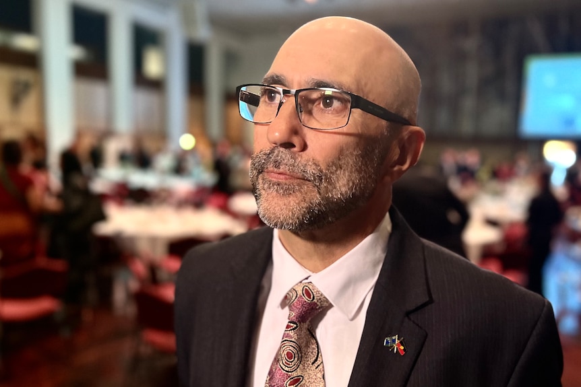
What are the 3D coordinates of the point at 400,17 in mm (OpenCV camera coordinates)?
(3268, -5249, 13898)

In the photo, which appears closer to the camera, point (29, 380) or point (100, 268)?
point (29, 380)

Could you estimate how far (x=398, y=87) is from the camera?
37.7 inches

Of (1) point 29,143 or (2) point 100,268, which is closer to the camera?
(2) point 100,268

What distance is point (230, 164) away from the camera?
462 inches

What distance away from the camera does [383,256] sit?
3.39 feet

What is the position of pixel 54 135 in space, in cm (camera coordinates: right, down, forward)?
(-555, -136, 1095)

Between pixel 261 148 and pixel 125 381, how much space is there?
3169 mm

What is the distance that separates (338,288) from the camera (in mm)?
980

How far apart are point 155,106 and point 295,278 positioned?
47.5 ft

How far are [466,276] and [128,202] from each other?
20.0 ft

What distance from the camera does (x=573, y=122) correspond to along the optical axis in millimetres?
13055

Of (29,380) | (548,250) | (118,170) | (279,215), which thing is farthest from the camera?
(118,170)

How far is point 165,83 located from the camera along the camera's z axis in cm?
1462

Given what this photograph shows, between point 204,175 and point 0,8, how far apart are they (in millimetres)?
5495

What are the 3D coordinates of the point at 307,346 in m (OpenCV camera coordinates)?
(0.03, 0.32, 0.98)

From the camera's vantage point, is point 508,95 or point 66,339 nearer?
point 66,339

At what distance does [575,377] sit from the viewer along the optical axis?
366cm

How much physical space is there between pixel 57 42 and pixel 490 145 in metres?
12.8

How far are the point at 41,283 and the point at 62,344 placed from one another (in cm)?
103

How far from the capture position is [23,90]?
10.4 meters

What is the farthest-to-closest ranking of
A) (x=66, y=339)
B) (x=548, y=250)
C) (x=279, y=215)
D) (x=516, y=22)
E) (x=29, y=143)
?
(x=516, y=22)
(x=29, y=143)
(x=548, y=250)
(x=66, y=339)
(x=279, y=215)

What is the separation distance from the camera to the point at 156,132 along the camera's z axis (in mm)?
14750
